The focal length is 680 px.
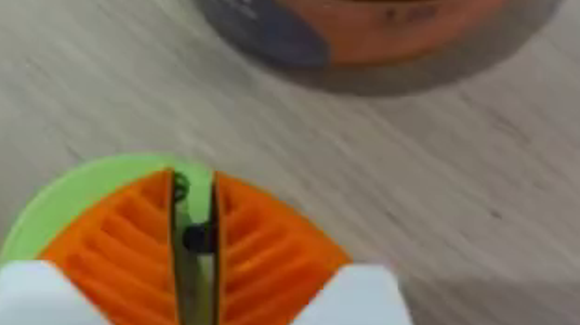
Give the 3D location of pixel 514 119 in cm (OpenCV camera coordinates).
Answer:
(7.2, -1.4, 23.9)

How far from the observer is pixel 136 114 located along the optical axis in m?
0.229

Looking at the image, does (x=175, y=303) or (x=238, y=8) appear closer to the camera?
(x=175, y=303)

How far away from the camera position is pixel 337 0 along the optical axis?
16.4cm

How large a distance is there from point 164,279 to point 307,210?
7.7cm

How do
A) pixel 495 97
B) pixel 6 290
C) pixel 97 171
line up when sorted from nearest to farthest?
pixel 6 290, pixel 97 171, pixel 495 97

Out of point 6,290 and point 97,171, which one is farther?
point 97,171

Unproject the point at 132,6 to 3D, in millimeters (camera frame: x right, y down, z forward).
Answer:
(-56, -56, 239)

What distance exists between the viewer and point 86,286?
0.152 m

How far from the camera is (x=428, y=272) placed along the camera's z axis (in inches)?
8.81

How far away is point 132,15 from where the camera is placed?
0.781 ft

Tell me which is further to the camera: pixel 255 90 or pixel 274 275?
pixel 255 90

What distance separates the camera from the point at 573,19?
0.250m

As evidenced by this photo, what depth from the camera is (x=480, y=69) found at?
0.797ft

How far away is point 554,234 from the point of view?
23.0 centimetres

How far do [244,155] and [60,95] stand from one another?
0.067 m

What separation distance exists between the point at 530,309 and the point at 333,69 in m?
0.099

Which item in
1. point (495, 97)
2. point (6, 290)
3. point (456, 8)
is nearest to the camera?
point (6, 290)

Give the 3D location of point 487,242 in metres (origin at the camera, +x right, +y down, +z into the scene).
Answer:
(0.062, 0.026, 0.228)

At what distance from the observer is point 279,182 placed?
0.745 feet

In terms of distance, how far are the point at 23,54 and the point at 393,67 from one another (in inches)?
5.07

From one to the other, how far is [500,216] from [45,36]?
0.543 ft
